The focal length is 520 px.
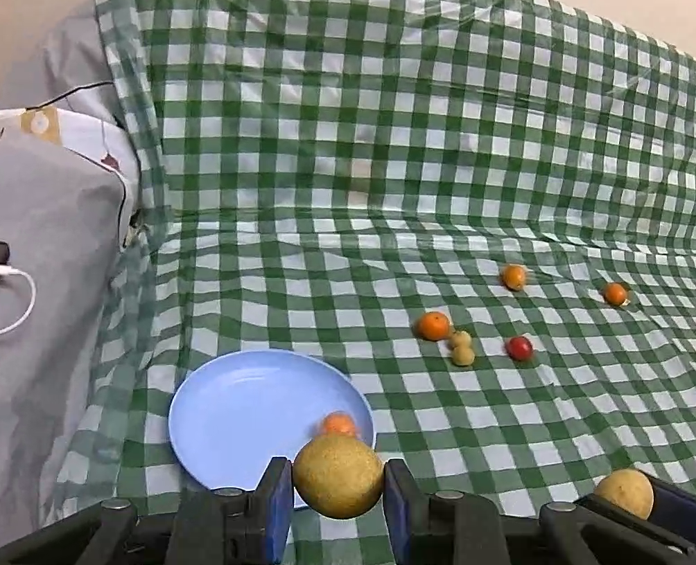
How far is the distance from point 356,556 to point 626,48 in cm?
97.5

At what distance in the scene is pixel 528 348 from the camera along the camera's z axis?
0.631 metres

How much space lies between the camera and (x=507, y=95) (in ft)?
2.717

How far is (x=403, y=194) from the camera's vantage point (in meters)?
0.877

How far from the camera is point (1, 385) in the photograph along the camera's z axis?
0.331m

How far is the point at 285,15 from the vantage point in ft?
2.376

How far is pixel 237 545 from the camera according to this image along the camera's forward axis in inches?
3.58

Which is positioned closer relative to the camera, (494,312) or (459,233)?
(494,312)

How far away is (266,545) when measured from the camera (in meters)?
0.092

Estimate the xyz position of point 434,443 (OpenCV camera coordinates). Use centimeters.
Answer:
(8.9, 16.4, 50.7)

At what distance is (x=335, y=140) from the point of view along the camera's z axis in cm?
81.3

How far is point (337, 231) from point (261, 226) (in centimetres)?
12.2

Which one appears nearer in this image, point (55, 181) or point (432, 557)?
point (432, 557)

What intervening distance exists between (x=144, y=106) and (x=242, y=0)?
22.3 centimetres

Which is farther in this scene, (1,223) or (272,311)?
(272,311)

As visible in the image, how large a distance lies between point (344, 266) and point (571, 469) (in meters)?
0.414

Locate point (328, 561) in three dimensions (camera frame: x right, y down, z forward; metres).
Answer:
(-0.016, 0.230, 0.384)
